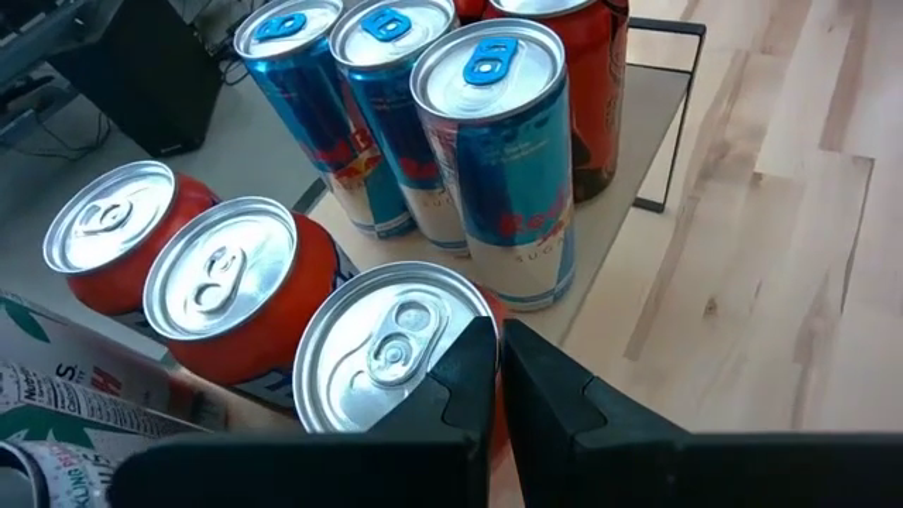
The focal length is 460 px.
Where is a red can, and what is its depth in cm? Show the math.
Position in the image: (123, 216)
Opposite edges: (92, 307), (160, 163)
Apparent size = √((160 − 92)² + (307 − 163)²) = 159 px
True size ≈ 6.1 cm
Depth = focal length × true size ÷ apparent size = 460 × 6.1 ÷ 159 = 17.6 cm
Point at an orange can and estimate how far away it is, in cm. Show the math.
Position in the image: (251, 265)
Opposite edges: (205, 377), (283, 206)
Apparent size = √((283 − 205)² + (377 − 206)²) = 188 px
True size ≈ 6.0 cm
Depth = focal length × true size ÷ apparent size = 460 × 6.0 ÷ 188 = 14.7 cm
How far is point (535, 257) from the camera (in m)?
0.202
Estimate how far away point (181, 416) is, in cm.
21.5
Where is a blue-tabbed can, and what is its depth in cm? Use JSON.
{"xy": [490, 72], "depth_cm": 14.9}
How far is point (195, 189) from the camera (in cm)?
18.6
